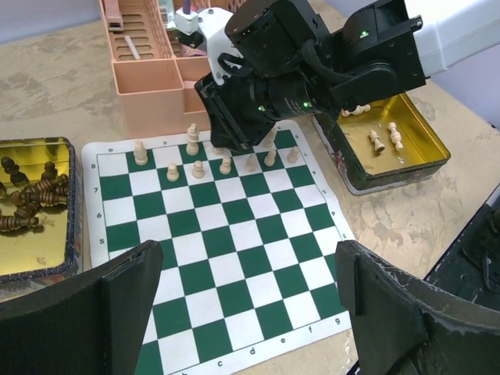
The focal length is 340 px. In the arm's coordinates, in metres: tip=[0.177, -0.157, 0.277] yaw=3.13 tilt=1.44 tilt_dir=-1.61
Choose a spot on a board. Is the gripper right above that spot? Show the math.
Board: pixel (248, 228)
Going straight down, the gripper lands at: (217, 350)
Error right in the picture ≈ 0.027 m
Error up in the picture ≈ 0.150 m
Picture right, in the arm's axes = (cos(yaw), sin(yaw)) = (cos(3.13), sin(3.13)) = (-1.000, 0.012)
Picture up, in the arm's axes = (-sin(yaw), cos(yaw)) = (-0.012, -1.000)
Move = error right · picture right + error up · picture up = 0.027 · (-1.000, 0.012) + 0.150 · (-0.012, -1.000) = (-0.029, -0.150) m
Target = tip + move = (0.177, -0.157) + (-0.029, -0.150) = (0.148, -0.307) m
Length of the move = √((-0.029)² + (-0.150)²) = 0.153 m
Lined up (within 0.02 m)? 0.153 ≥ 0.02, so no
